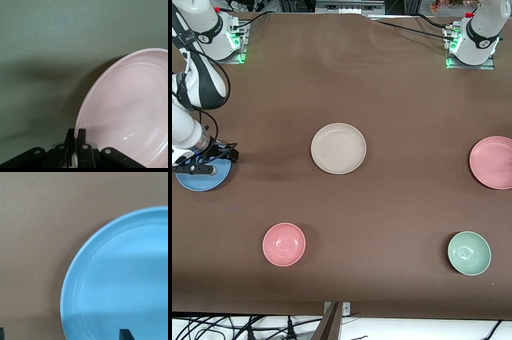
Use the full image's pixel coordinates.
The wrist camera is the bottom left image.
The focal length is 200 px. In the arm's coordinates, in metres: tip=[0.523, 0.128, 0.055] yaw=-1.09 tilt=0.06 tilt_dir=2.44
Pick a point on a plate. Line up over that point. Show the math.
Plate: pixel (151, 292)
Going straight down, the gripper lands at: (67, 313)
Offset right in the picture: about 0.090 m
Offset up in the picture: about 0.019 m
Picture right, in the arm's axes = (cos(yaw), sin(yaw)) = (cos(-1.09), sin(-1.09)) = (0.462, -0.887)
Picture up, in the arm's axes = (-sin(yaw), cos(yaw)) = (0.887, 0.462)
Move = offset right * picture right + offset up * picture up = 0.090 * (0.462, -0.887) + 0.019 * (0.887, 0.462) = (0.058, -0.071) m
Goal = tip + move = (0.523, 0.128) + (0.058, -0.071) = (0.581, 0.057) m
Length of the move = sqrt(0.058^2 + (-0.071)^2) = 0.092 m
Already lined up (within 0.02 m)? 0.092 >= 0.02, so no
